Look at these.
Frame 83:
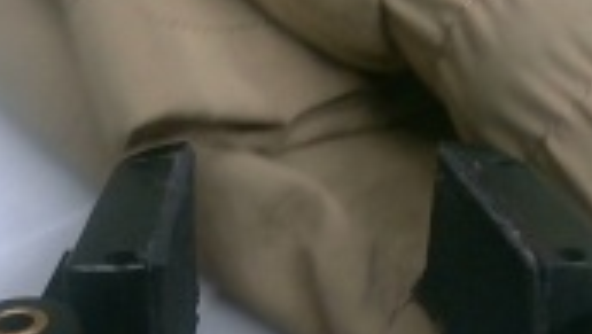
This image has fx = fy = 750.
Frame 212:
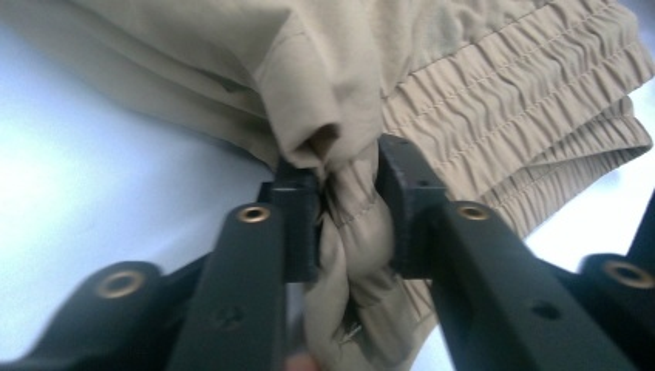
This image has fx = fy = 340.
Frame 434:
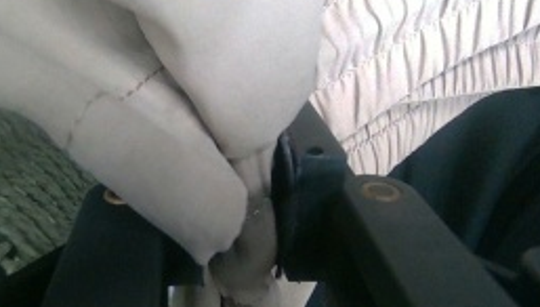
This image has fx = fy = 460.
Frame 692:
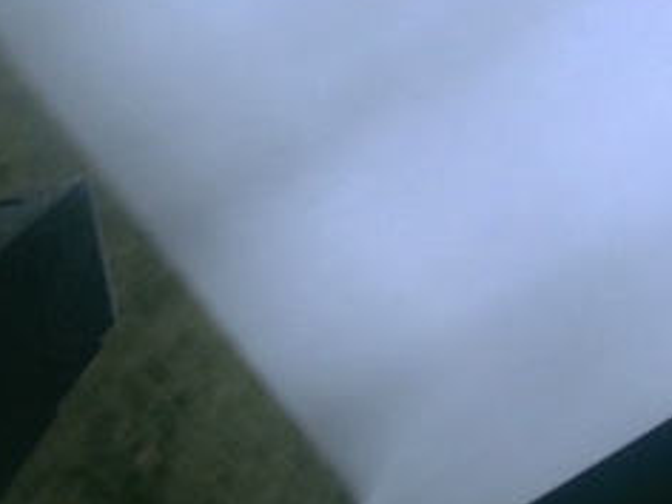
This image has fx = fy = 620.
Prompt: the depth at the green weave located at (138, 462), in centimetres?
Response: 15.6 centimetres

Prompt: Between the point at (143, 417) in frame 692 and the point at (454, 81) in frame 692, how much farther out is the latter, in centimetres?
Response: 3.7 centimetres

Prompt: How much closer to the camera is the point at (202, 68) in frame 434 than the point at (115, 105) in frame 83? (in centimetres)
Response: 4.0 centimetres

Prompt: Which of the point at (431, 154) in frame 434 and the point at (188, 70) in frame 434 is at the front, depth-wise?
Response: the point at (188, 70) in frame 434

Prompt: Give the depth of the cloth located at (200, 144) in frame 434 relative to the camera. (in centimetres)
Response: 7.5 centimetres

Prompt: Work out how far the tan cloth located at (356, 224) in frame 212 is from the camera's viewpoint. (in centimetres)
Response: 9.0 centimetres

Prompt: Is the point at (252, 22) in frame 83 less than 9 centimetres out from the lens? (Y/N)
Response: N

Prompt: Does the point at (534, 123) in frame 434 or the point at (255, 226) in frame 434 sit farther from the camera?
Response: the point at (534, 123) in frame 434

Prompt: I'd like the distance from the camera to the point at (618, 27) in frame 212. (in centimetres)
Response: 16.5 centimetres

